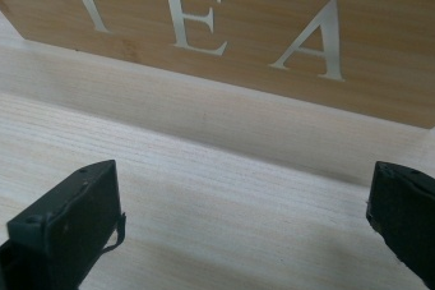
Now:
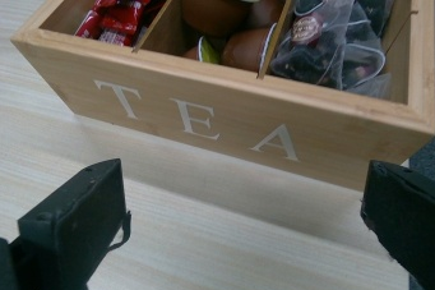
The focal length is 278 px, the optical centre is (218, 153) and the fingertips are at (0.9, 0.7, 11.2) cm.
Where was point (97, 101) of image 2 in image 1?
[52, 6]
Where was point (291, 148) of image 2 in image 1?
[335, 55]
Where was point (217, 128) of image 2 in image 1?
[224, 30]
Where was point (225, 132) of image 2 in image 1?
[235, 36]
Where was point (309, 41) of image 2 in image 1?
out of view
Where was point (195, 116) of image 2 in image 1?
[192, 10]
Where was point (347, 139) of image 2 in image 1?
out of view
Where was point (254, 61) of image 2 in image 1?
out of view
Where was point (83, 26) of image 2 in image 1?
out of view
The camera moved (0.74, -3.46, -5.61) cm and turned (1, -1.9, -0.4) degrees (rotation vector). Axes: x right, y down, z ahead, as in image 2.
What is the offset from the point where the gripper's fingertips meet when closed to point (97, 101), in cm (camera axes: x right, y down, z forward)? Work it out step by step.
Same point in image 1: (52, 6)
Lens distortion: small
Without the rotation = (52, 6) rotated by (-1, 1.9, 0.4) degrees = (67, 14)
Parallax in y = 14 - 101 = -87 px
Pixels from centre = 14 - 153 = -139 px
Depth = (focal length * move down - pixels from centre * move ahead) / parallax = (278 * (-3.46) - (-139) * (-5.61)) / (-87) = (-961.88 - 779.79) / (-87) = -1741.67 / (-87) = 20.0 cm
Right of the camera = (x - centre x) * depth / focal length = (97 - 218) * 20.0 / 278 = -8.7 cm
Down from the camera = (y - centre y) * depth / focal length = (101 - 153) * 20.0 / 278 = -3.7 cm
From the fingertips = (right, down, depth) - fingertips = (-8.7, -3.7, 20.0) - (0.9, 0.7, 11.2) = (-9.6, -4.4, 8.8) cm
Would the fingertips close on that exact spot? no
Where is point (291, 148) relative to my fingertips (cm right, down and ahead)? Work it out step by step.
Same point in image 1: (335, 55)
Lens distortion: small
Without the rotation = (335, 55) rotated by (-1, 1.9, 0.4) degrees = (346, 60)
Parallax in y = 60 - 148 = -88 px
Pixels from centre = 60 - 153 = -93 px
Depth = (focal length * move down - pixels from centre * move ahead) / parallax = (278 * (-3.46) - (-93) * (-5.61)) / (-88) = (-961.88 - 521.73) / (-88) = -1483.61 / (-88) = 16.9 cm
Right of the camera = (x - centre x) * depth / focal length = (291 - 218) * 16.9 / 278 = 4.4 cm
Down from the camera = (y - centre y) * depth / focal length = (148 - 153) * 16.9 / 278 = -0.3 cm
From the fingertips = (right, down, depth) - fingertips = (4.4, -0.3, 16.9) - (0.9, 0.7, 11.2) = (3.5, -1.0, 5.7) cm
Would the fingertips close on that exact spot? no
